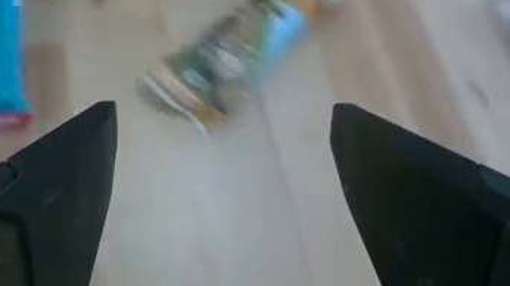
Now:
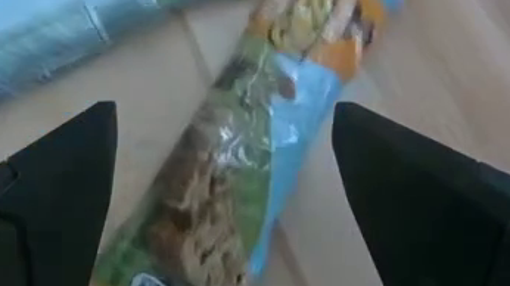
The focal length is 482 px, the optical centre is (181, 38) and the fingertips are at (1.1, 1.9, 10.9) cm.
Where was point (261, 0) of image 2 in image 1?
out of view
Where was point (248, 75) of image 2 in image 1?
[264, 3]
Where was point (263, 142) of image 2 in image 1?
[266, 33]
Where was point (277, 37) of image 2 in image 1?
out of view
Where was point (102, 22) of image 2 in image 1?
out of view
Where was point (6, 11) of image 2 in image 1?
out of view
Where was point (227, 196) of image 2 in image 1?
[244, 49]
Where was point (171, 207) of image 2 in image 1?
[216, 41]
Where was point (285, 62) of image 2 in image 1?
[282, 4]
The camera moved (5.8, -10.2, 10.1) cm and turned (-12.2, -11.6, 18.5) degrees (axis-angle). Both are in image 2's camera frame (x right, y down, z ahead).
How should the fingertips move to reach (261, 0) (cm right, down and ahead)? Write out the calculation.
Match in image 1: out of view, so can't triangulate
Estimated depth ≈ 14.3 cm
Right of the camera = (x - centre x) * depth / focal length = (261 - 181) * 14.3 / 482 = 2.4 cm
Down from the camera = (y - centre y) * depth / focal length = (0 - 38) * 14.3 / 482 = -1.1 cm
From the fingertips = (right, down, depth) - fingertips = (2.4, -1.1, 14.3) - (1.1, 1.9, 10.9) = (1.3, -3.0, 3.4) cm
Would the fingertips close on that exact spot? no
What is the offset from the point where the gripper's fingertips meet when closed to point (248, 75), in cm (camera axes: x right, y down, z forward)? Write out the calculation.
Match in image 1: (264, 3)
Lens distortion: small
Without the rotation = (264, 3) rotated by (12.2, 11.6, -18.5) degrees = (340, -151)
Disparity in y = -151 - 75 = -226 px
Pixels from centre = -151 - 38 = -189 px
Depth = (focal length * move down - pixels from centre * move ahead) / disparity = (482 * (-10.2) - (-189) * 10.1) / (-226) = (-4916.4 - (-1908.9)) / (-226) = -3007.5 / (-226) = 13.3 cm
Right of the camera = (x - centre x) * depth / focal length = (248 - 181) * 13.3 / 482 = 1.8 cm
Down from the camera = (y - centre y) * depth / focal length = (75 - 38) * 13.3 / 482 = 1.0 cm
From the fingertips = (right, down, depth) - fingertips = (1.8, 1.0, 13.3) - (1.1, 1.9, 10.9) = (0.7, -0.9, 2.4) cm
Would the fingertips close on that exact spot? no
